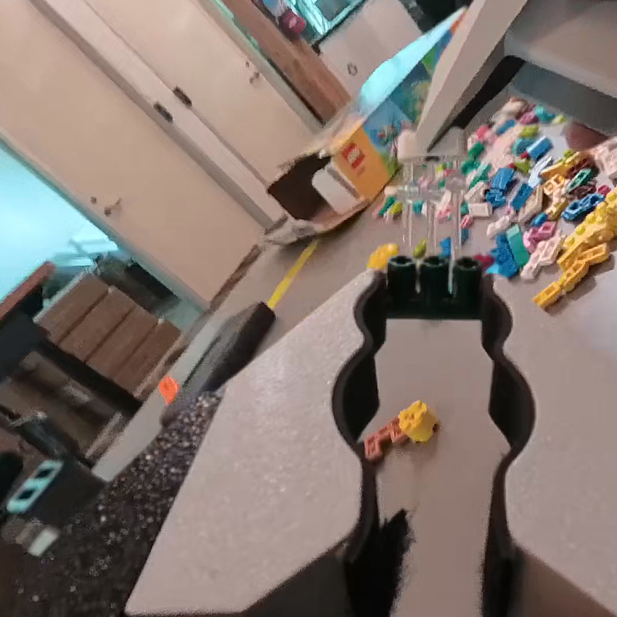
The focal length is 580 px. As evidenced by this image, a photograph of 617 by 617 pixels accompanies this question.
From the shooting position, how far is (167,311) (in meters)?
4.59

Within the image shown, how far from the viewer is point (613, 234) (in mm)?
250

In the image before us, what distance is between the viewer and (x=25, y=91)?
4260 mm

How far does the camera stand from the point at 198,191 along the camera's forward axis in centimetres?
478.3

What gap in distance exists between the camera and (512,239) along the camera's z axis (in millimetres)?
305

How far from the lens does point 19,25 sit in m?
4.36

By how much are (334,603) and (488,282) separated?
2.99 inches

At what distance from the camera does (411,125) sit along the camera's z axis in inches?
24.66

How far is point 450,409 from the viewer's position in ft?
0.85

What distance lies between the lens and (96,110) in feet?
14.75

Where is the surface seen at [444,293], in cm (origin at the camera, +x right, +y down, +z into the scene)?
(3.4, -0.4, 13.8)

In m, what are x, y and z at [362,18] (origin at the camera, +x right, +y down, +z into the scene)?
(0.457, -2.113, 4.393)

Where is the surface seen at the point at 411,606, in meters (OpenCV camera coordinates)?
(0.037, 0.104, 0.195)
